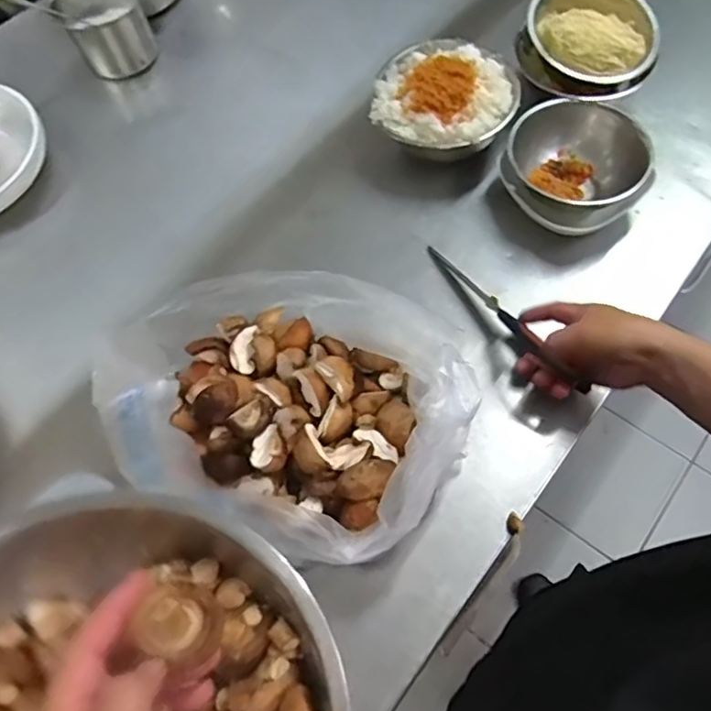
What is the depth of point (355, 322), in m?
0.495
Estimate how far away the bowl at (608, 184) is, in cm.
68.6
